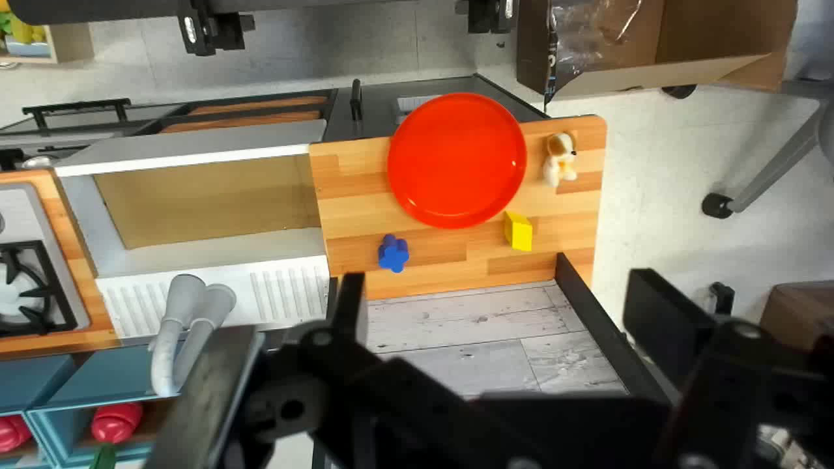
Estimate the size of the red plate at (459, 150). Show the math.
Real span ≈ 17.8 cm
Opposite edges: (388, 160), (526, 160)
Span in pixels = 526 - 388 = 138 px
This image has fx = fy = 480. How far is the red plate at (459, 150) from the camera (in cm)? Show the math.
Depth = focal length * real span / span in pixels = 480 * 17.8 / 138 = 61.9 cm
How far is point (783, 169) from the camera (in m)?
1.137
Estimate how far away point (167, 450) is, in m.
0.077
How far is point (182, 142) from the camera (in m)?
0.658
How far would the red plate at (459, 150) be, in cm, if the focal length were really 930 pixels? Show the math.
Depth = focal length * real span / span in pixels = 930 * 17.8 / 138 = 120.0 cm
